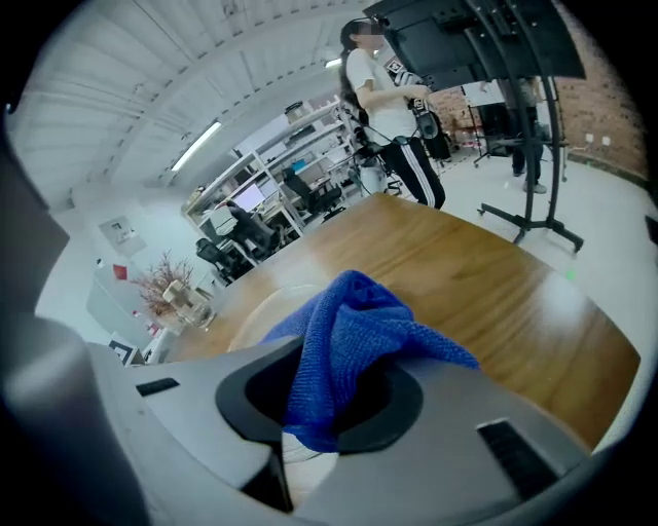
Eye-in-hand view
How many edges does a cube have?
Twelve edges
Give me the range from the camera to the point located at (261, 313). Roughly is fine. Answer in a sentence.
It's 0.26 metres away.
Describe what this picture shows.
A gripper holds a textured piece of fabric over a table in a bright room with desks, office chairs, shelves and people in the background.
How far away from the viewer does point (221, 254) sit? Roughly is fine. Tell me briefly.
2.34 metres from the camera.
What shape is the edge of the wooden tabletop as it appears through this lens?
The far edge of the tabletop looks curved.
